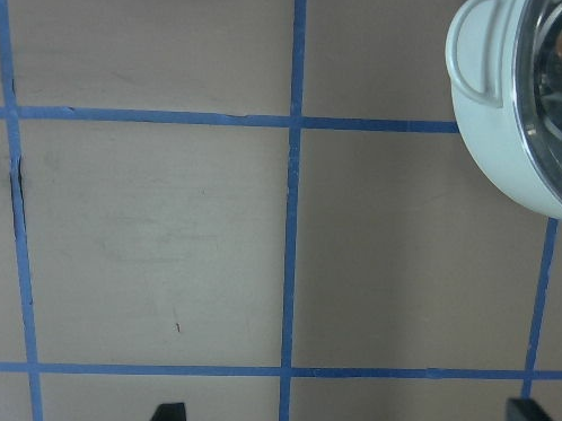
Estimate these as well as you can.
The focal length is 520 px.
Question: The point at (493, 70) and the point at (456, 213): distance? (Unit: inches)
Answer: 6.6

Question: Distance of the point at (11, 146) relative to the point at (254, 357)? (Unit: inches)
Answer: 11.2

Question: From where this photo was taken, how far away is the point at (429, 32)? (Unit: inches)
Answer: 17.0

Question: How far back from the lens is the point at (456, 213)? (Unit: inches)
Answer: 18.3

